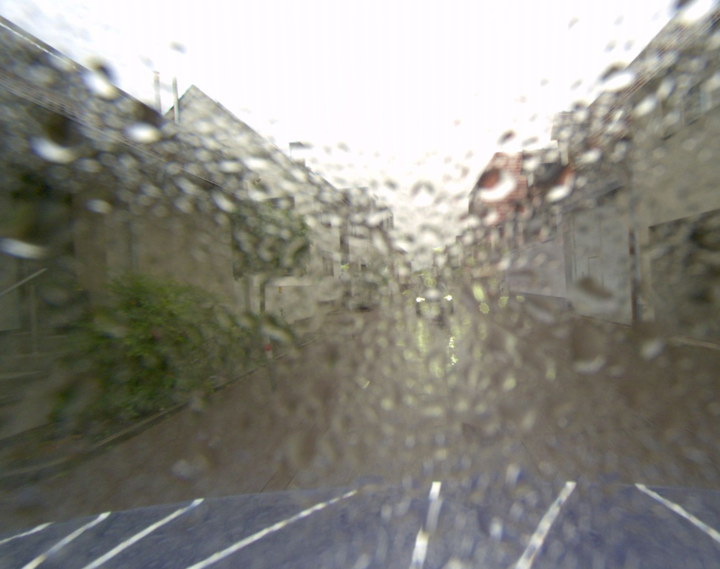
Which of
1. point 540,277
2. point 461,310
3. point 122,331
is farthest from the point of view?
point 461,310

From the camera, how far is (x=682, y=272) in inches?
283

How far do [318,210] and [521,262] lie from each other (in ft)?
35.7

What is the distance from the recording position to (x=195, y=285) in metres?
8.45

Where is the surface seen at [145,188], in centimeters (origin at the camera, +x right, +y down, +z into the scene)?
(-334, -156, 731)

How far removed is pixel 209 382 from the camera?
24.3 ft

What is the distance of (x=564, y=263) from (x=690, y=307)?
5.62m

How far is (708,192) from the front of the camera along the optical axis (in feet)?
18.1

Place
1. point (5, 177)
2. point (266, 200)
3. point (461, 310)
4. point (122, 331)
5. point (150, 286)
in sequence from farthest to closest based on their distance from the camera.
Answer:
1. point (266, 200)
2. point (461, 310)
3. point (5, 177)
4. point (150, 286)
5. point (122, 331)

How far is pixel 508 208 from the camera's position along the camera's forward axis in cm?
2301

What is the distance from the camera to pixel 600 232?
10246 mm

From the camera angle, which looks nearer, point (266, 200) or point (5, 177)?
point (5, 177)

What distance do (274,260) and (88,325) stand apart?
4.84 metres

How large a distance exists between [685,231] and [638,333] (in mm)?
2451

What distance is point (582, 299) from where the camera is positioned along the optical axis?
1185cm

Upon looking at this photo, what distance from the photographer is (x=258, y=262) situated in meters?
10.5

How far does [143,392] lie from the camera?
5.41 meters

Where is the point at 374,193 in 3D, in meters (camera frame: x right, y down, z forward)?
(1.77, -8.32, 36.85)

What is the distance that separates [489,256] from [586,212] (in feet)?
45.6

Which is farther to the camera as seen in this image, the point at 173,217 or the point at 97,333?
the point at 173,217

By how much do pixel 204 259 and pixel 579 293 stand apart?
1085cm

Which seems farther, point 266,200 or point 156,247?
point 266,200

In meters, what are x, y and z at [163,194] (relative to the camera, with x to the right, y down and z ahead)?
(-3.23, -1.54, 7.65)
